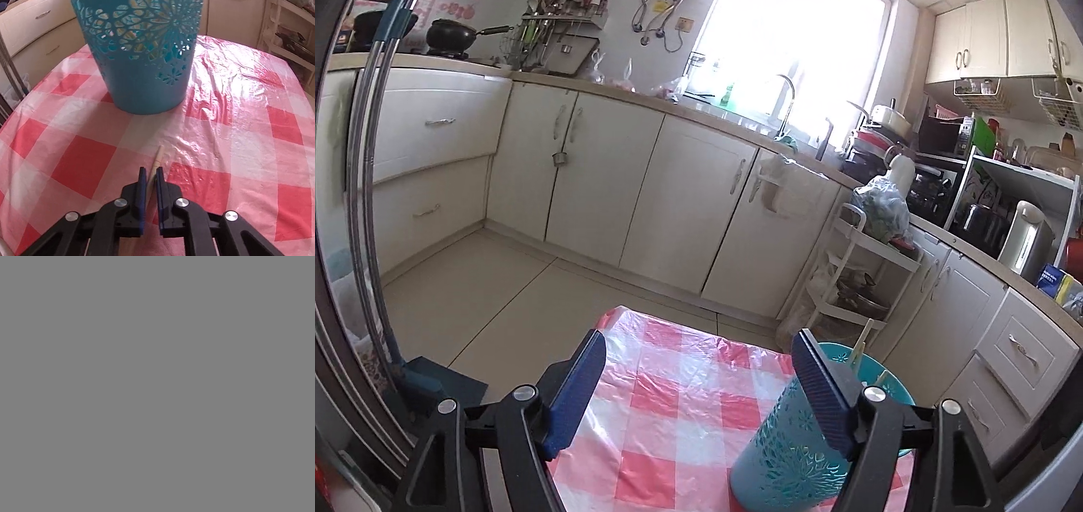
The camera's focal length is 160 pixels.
depth of the tabletop seen at column 241, row 142
Answer in inches. Roughly is fine. 6 inches
So which is further, the surface at column 83, row 58 or the cup seen at column 139, row 39? The surface at column 83, row 58
the depth at the surface at column 38, row 86? Answer in inches. Roughly is fine. 9 inches
What distance separates the chopstick seen at column 158, row 157 from the camera? Answer in inches. Roughly is fine. 5 inches
